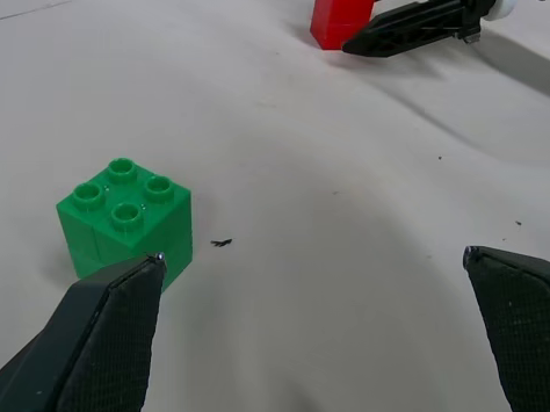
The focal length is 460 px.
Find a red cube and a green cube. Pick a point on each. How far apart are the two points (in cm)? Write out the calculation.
Red cube: at (344, 2), depth ≈ 29.1 cm
Green cube: at (128, 212), depth ≈ 14.7 cm
Gap across the image ≈ 17.1 cm
Depth gap = 29.1 - 14.7 = 14.4 cm
Distance = √(gap across the image² + depth gap²) = √(17.1² + 14.4²) = 22.4 cm
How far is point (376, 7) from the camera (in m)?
0.359
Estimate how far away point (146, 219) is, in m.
0.148
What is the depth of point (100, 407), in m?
0.066
